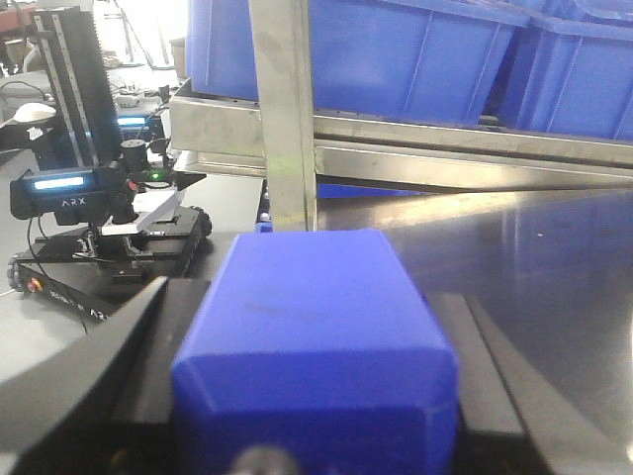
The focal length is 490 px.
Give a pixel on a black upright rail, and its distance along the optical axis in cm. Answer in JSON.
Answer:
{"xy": [82, 73], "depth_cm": 129.5}

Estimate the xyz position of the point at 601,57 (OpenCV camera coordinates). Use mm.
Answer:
(393, -203, 641)

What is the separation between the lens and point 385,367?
2.77 inches

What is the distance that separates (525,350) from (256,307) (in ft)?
1.252

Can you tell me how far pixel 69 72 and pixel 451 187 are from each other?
104.9cm

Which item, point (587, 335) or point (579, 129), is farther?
point (579, 129)

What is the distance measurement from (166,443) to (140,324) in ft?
0.082

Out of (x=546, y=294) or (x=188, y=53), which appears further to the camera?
(x=188, y=53)

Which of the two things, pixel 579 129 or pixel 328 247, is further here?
pixel 579 129

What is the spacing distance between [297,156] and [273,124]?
0.168 ft

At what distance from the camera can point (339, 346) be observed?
0.072 meters

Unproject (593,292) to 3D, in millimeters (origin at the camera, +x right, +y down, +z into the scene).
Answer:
(276, 75, 463)

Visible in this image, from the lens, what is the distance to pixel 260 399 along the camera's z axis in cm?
7.0

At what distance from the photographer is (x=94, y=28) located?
135.3cm

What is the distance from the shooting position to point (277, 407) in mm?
70

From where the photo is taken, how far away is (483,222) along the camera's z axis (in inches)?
23.08

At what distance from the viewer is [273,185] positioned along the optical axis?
0.633 metres

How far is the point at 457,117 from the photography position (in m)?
0.737
